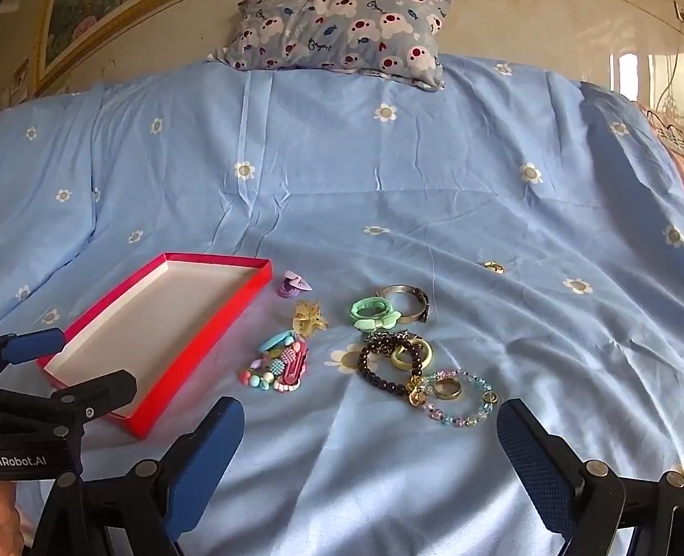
the point at 391,225 → the blue flowered bedsheet at 414,183 length: 12 cm
the blue flowered bedsheet at 414,183 observed depth: 61 cm
camera range to the point at 391,225: 57 cm
sensor-to-point at 426,497 distance: 15 cm
distance from camera to the point at 229,435: 10 cm
depth of the point at 406,525: 14 cm
the point at 353,435 distance to camera: 20 cm
depth reading for the point at 165,286: 45 cm
